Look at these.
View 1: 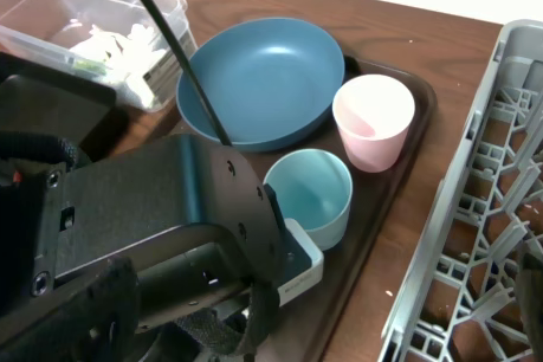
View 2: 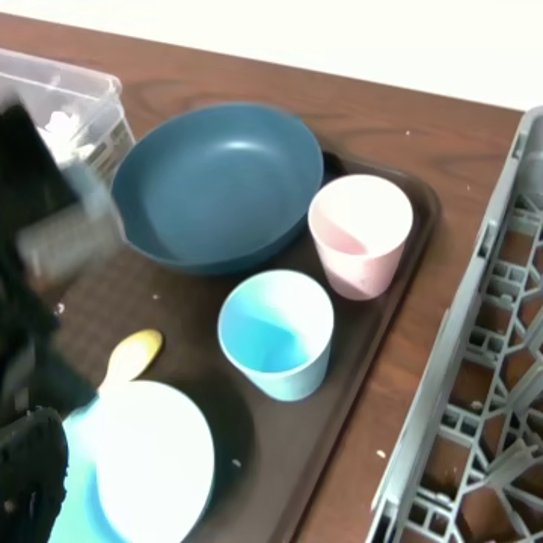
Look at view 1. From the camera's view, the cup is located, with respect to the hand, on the right.
